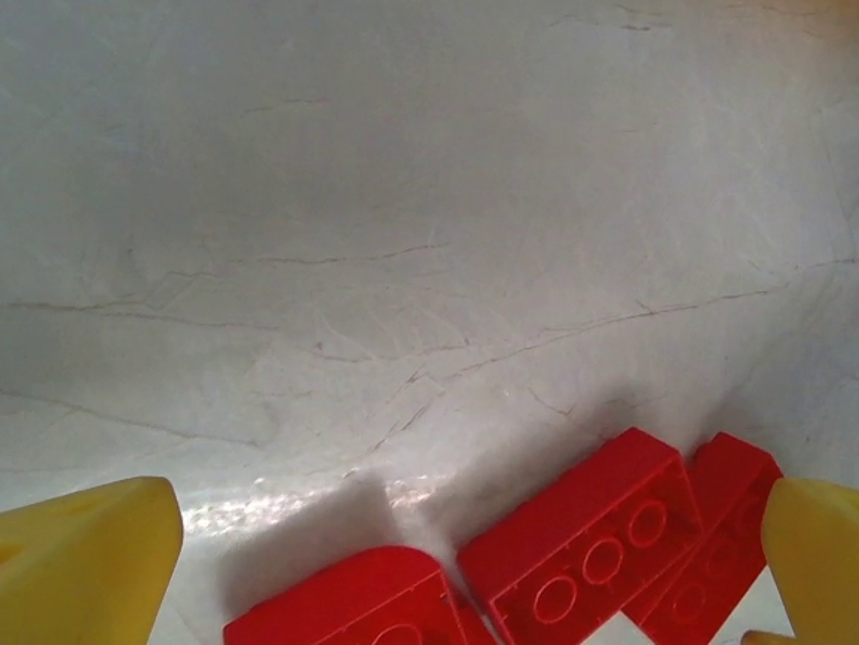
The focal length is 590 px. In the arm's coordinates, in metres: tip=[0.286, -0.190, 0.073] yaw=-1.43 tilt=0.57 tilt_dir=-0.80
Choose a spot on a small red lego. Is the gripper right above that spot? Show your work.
Small red lego: at (388, 593)
Spot straight below the gripper: (366, 411)
Gap right in the image: about -0.003 m
Gap up in the image: about -0.034 m
Image right, in the arm's axes = (cos(yaw), sin(yaw)) = (cos(-1.43), sin(-1.43)) = (0.140, -0.990)
Image up, in the arm's axes = (-sin(yaw), cos(yaw)) = (0.990, 0.140)
Move = gap right * image right + gap up * image up = -0.003 * (0.140, -0.990) + (-0.034) * (0.990, 0.140) = (-0.034, -0.002) m
Goal = tip + move = (0.286, -0.190) + (-0.034, -0.002) = (0.252, -0.192) m
Distance to move = sqrt((-0.034)^2 + (-0.002)^2) = 0.034 m
Lined up (within 0.02 m)? 0.034 >= 0.02, so no
